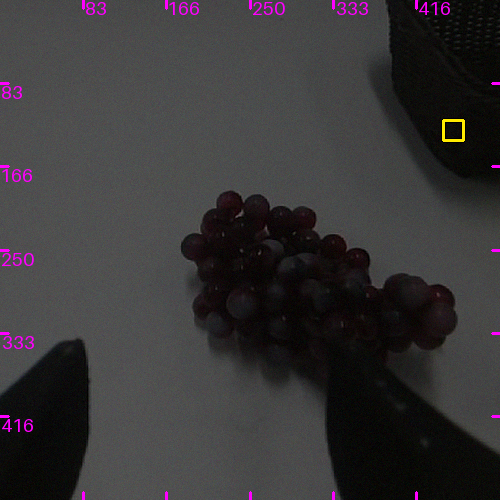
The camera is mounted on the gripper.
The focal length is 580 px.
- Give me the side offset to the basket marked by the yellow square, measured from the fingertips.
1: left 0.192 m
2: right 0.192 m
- 2: right 0.192 m
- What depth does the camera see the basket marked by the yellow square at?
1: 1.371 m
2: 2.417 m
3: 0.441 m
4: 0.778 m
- 3: 0.441 m
